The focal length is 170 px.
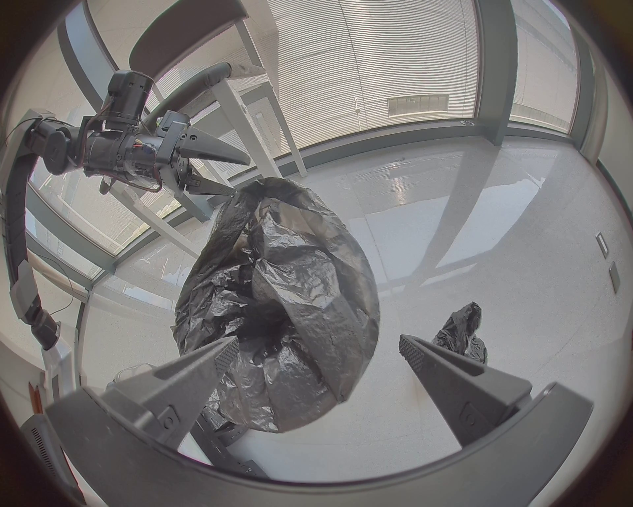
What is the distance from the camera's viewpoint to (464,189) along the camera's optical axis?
43.2cm

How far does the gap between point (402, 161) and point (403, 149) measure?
98 mm

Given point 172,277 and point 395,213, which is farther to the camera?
point 172,277

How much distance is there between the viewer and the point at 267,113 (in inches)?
20.51

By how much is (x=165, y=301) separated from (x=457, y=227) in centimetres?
109.8

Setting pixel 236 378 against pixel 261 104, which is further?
pixel 261 104

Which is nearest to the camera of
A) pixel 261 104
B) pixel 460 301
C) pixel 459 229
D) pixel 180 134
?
pixel 180 134

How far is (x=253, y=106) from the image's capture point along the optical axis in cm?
50.2

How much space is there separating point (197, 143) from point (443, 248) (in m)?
0.51

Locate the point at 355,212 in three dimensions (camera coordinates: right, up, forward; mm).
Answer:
(122, 125, 512)

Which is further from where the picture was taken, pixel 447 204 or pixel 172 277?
pixel 172 277

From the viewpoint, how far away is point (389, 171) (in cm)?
56.2

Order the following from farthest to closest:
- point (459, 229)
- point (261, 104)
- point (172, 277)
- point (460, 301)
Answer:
point (172, 277), point (261, 104), point (459, 229), point (460, 301)

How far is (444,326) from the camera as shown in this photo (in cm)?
22.1

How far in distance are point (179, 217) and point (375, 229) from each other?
99.4 cm

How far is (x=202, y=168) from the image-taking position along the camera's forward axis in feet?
2.21

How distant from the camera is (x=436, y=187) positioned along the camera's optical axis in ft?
1.54

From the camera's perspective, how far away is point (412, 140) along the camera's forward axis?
602 millimetres

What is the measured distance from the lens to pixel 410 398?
0.804 ft

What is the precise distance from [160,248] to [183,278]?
0.42 m

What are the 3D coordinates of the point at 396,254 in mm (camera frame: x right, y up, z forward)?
(203, -3, 408)

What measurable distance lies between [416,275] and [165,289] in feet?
3.13

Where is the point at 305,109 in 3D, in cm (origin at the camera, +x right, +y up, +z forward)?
(-4.4, 57.6, 56.0)
